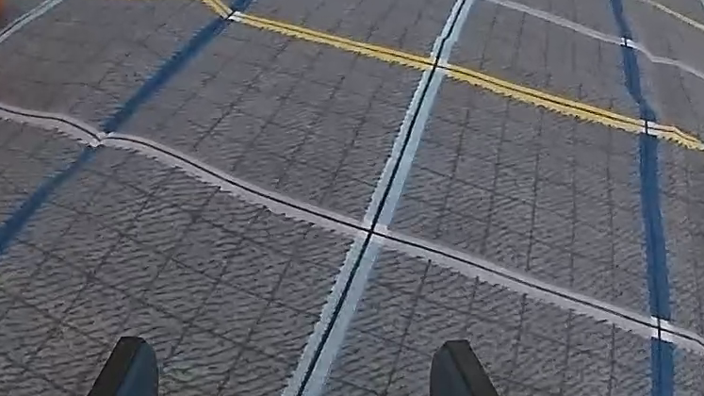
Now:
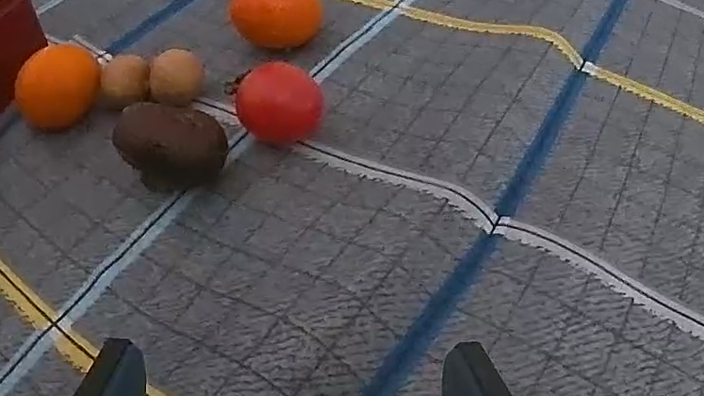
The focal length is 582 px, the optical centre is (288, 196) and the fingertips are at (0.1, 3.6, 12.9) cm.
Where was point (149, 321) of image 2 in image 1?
out of view
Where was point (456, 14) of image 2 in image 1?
out of view
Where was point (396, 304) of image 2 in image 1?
out of view
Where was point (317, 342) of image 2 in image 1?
out of view
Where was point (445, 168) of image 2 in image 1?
[61, 103]
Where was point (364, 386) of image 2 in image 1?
out of view
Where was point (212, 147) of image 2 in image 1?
out of view
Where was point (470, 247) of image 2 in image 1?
[74, 160]
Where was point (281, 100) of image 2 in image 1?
out of view
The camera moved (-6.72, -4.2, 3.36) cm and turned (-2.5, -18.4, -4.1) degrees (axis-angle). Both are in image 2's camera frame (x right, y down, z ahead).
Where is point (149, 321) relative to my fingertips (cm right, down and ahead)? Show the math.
Same point in image 1: out of view, so can't triangulate
Depth ~ 17.1 cm
Right of the camera ~ -4.2 cm
Down from the camera ~ 3.8 cm
From the fingertips = (right, down, depth) - fingertips = (-4.2, 3.8, 17.1) - (0.1, 3.6, 12.9) = (-4.3, 0.2, 4.2) cm
Between the fingers? no
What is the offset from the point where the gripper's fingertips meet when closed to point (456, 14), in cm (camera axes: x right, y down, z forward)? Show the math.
Same point in image 1: out of view, so can't triangulate
Depth ~ 27.3 cm
Right of the camera ~ 8.4 cm
Down from the camera ~ -9.1 cm
From the fingertips = (right, down, depth) - fingertips = (8.4, -9.1, 27.3) - (0.1, 3.6, 12.9) = (8.3, -12.7, 14.4) cm
Between the fingers? no
